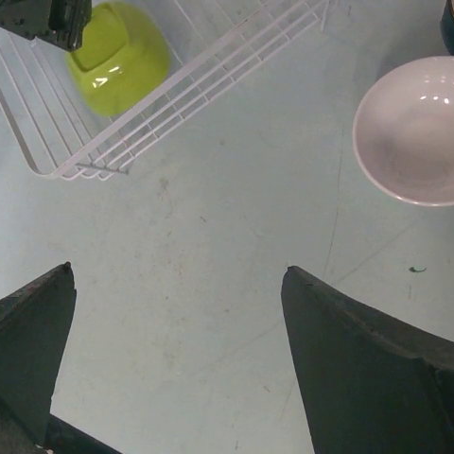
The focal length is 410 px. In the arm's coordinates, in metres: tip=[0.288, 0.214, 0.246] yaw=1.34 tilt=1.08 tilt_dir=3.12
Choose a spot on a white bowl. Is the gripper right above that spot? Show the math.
White bowl: pixel (441, 123)
Spot straight below the gripper: (272, 283)
Gap right in the image: about 0.143 m
Gap up in the image: about 0.130 m
Image right, in the arm's axes = (cos(yaw), sin(yaw)) = (cos(1.34), sin(1.34)) = (0.229, 0.973)
Image up, in the arm's axes = (-sin(yaw), cos(yaw)) = (-0.973, 0.229)
Move = gap right * image right + gap up * image up = 0.143 * (0.229, 0.973) + 0.130 * (-0.973, 0.229) = (-0.094, 0.169) m
Goal = tip + move = (0.288, 0.214) + (-0.094, 0.169) = (0.194, 0.383) m
Length of the move = sqrt((-0.094)^2 + 0.169^2) = 0.193 m
Lined up (within 0.02 m)? 0.193 >= 0.02, so no
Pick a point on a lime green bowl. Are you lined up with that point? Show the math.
Lime green bowl: pixel (117, 65)
Spot straight below the gripper: (272, 283)
Gap right in the image: about -0.118 m
Gap up in the image: about 0.193 m
Image right, in the arm's axes = (cos(yaw), sin(yaw)) = (cos(1.34), sin(1.34)) = (0.229, 0.973)
Image up, in the arm's axes = (-sin(yaw), cos(yaw)) = (-0.973, 0.229)
Move = gap right * image right + gap up * image up = -0.118 * (0.229, 0.973) + 0.193 * (-0.973, 0.229) = (-0.215, -0.071) m
Goal = tip + move = (0.288, 0.214) + (-0.215, -0.071) = (0.073, 0.143) m
Length of the move = sqrt((-0.215)^2 + (-0.071)^2) = 0.226 m
Lined up (within 0.02 m)? 0.226 >= 0.02, so no
